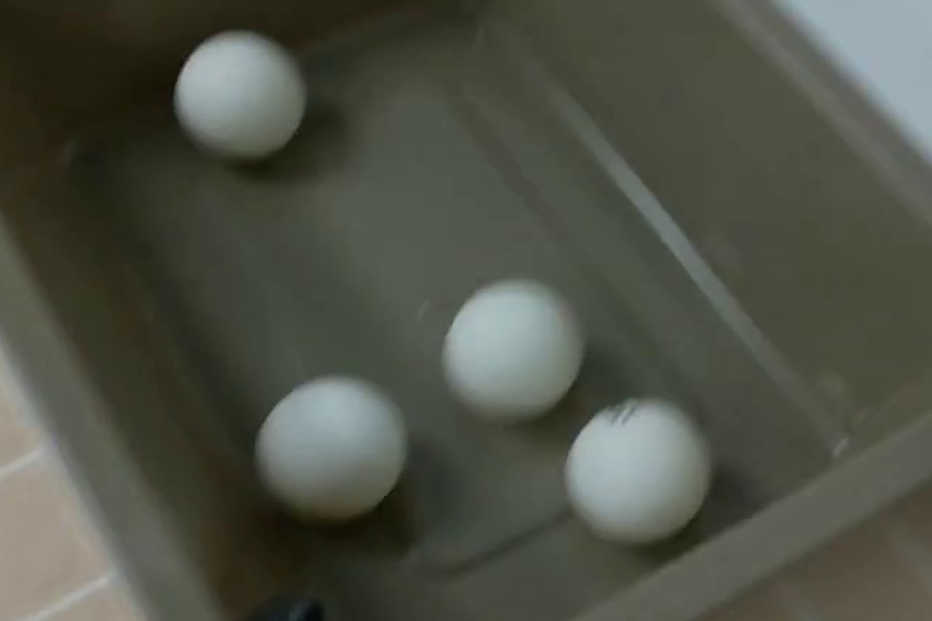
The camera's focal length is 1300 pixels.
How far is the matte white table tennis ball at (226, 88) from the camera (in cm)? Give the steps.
True span: about 4.1 cm
Opposite edges: (183, 67), (298, 125)
Span in the image = sqrt((298 - 183)^2 + (125 - 67)^2) = 129 px
Depth = focal length * true span / span in the image = 1300 * 4.1 / 129 = 41.3 cm
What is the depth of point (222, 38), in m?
0.456
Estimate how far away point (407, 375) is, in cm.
40.6
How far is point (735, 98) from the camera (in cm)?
37.3
